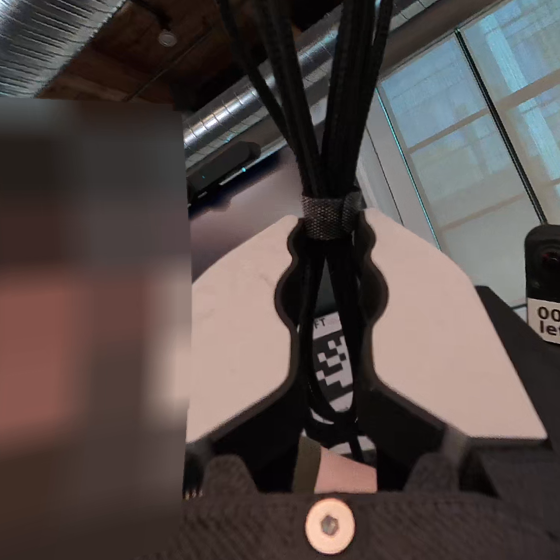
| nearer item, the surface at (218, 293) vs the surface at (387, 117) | The surface at (218, 293). |
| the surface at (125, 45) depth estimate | 10 ft. |
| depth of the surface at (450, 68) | 9 ft. |
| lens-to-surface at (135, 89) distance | 10 ft. |
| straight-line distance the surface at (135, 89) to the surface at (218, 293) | 12 ft. |
